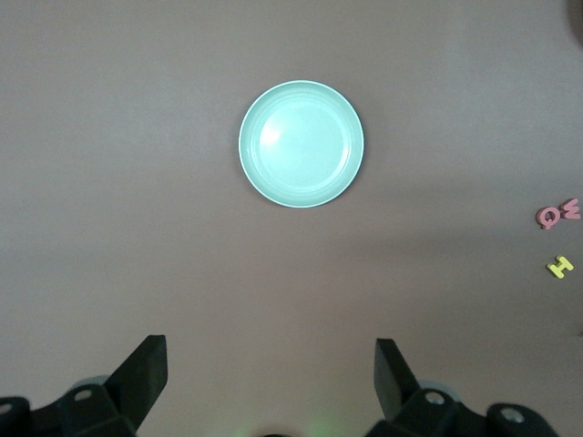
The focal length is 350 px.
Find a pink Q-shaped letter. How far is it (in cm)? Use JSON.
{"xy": [547, 222], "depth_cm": 59.7}
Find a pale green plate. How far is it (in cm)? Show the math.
Position in the image: (301, 136)
Edges: (301, 80), (301, 207)
Size in the image = 207 − 80 = 127 px
Actual size ≈ 19.9 cm
Depth = focal length × actual size / size in the image = 350 × 19.9 / 127 = 54.8 cm
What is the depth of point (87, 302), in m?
0.65
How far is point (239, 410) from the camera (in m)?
0.69
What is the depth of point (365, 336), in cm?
65.2
